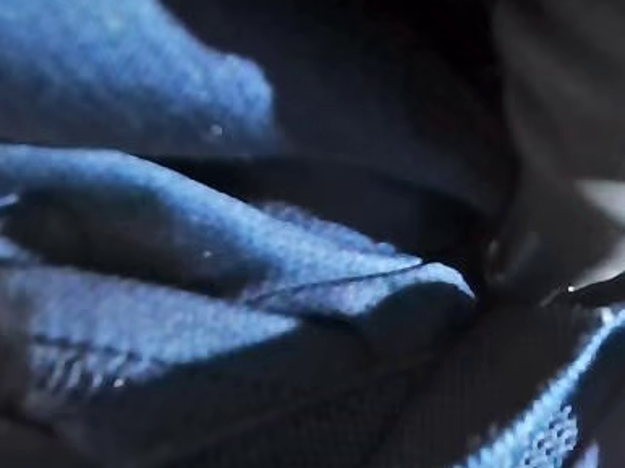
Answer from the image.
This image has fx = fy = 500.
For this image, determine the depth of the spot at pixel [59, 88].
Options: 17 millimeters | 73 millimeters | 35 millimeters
73 millimeters
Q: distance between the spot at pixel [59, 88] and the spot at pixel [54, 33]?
6 millimeters.
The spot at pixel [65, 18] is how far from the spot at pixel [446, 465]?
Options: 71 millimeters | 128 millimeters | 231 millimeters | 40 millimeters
71 millimeters
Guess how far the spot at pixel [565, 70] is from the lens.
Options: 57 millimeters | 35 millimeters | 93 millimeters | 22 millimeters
57 millimeters
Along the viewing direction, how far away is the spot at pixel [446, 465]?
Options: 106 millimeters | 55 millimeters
55 millimeters
